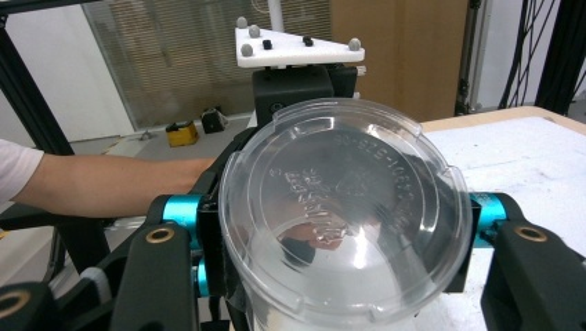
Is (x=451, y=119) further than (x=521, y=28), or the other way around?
(x=521, y=28)

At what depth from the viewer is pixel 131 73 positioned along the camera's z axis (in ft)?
6.729

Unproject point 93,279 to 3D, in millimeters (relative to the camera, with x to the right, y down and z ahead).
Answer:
(-44, 25, 65)

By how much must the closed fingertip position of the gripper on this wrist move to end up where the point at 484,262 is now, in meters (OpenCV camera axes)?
(0.171, 0.085, 0.167)

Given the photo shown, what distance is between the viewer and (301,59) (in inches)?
6.15

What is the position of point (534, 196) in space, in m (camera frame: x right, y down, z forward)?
(0.283, 0.037, 0.350)

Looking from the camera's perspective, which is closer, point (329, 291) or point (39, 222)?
point (329, 291)

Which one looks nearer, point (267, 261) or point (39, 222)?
point (267, 261)

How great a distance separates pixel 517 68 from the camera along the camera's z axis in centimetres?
108.1

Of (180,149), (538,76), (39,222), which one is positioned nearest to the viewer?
(39,222)

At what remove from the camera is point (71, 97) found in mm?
2216

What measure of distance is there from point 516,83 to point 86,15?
93.79 inches

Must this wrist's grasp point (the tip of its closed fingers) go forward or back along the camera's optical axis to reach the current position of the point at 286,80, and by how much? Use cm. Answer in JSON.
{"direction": "forward", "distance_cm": 5.9}

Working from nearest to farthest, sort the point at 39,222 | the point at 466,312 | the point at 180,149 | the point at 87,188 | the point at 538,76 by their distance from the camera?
the point at 466,312, the point at 87,188, the point at 39,222, the point at 538,76, the point at 180,149

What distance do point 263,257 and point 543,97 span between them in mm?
1526

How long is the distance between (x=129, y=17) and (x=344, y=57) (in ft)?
7.231

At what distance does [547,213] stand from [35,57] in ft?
9.356

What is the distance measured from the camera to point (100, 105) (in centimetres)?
224.1

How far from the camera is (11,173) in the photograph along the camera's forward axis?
0.320 meters

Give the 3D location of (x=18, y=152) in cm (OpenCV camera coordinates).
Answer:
(-30.5, -1.4, 33.2)

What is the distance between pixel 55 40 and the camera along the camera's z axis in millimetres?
2041

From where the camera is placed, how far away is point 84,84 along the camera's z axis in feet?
7.121

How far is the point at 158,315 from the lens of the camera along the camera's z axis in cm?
4.8

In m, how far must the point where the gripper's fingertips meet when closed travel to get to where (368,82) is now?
1.789

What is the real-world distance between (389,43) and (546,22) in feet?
2.293

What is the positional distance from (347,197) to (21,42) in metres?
2.854

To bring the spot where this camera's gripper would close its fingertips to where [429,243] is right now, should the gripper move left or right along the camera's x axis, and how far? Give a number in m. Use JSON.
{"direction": "right", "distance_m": 0.025}
